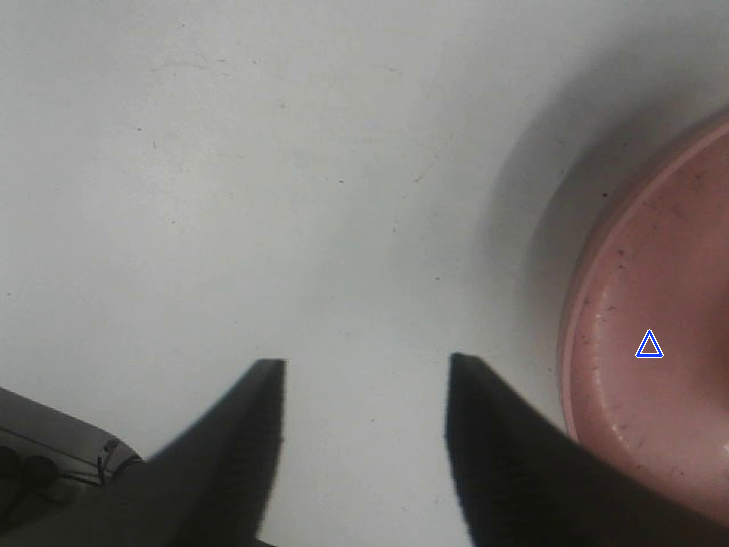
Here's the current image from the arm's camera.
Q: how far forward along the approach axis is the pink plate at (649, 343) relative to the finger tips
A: Approx. 4.2 inches.
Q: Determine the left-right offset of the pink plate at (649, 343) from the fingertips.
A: Approximately 4.8 inches to the right.
